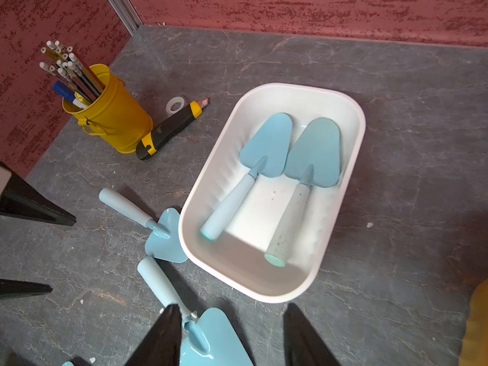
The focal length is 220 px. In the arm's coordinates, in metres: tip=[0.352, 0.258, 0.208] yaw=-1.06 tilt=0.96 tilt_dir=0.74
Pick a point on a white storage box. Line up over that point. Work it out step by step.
White storage box: at (231, 259)
Spot straight below the gripper: (281, 313)
Gap right in the picture: about -0.059 m
Gap up in the picture: about 0.060 m
Picture right, in the arm's axes = (cos(yaw), sin(yaw)) = (cos(-1.06), sin(-1.06)) = (0.489, -0.872)
Picture up, in the arm's axes = (-sin(yaw), cos(yaw)) = (0.872, 0.489)
Move = gap right * picture right + gap up * picture up = -0.059 * (0.489, -0.872) + 0.060 * (0.872, 0.489) = (0.023, 0.081) m
New position = tip + move = (0.352, 0.258) + (0.023, 0.081) = (0.375, 0.339) m
Length of the move = sqrt(0.023^2 + 0.081^2) = 0.084 m
Lined up already (within 0.02 m)? 0.084 >= 0.02, so no
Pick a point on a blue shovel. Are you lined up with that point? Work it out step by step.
Blue shovel: at (216, 363)
Spot straight below the gripper: (281, 313)
Gap right in the picture: about -0.071 m
Gap up in the picture: about -0.047 m
Picture right, in the arm's axes = (cos(yaw), sin(yaw)) = (cos(-1.06), sin(-1.06)) = (0.489, -0.872)
Picture up, in the arm's axes = (-sin(yaw), cos(yaw)) = (0.872, 0.489)
Move = gap right * picture right + gap up * picture up = -0.071 * (0.489, -0.872) + (-0.047) * (0.872, 0.489) = (-0.076, 0.039) m
New position = tip + move = (0.352, 0.258) + (-0.076, 0.039) = (0.276, 0.297) m
Length of the move = sqrt((-0.076)^2 + 0.039^2) = 0.085 m
Lined up (within 0.02 m)? 0.085 >= 0.02, so no
